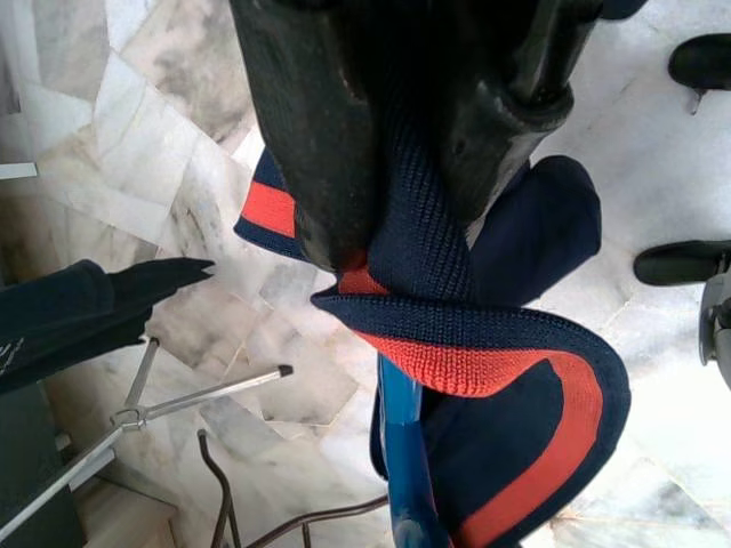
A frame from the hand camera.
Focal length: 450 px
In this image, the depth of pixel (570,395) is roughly 0.105 metres.
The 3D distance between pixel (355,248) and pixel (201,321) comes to 1.189 metres.
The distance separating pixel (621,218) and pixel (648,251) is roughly 0.065 metres.
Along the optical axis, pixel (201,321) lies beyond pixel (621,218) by 0.474 metres.
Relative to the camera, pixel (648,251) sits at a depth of 0.697 metres.
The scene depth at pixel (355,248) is 0.071 metres.
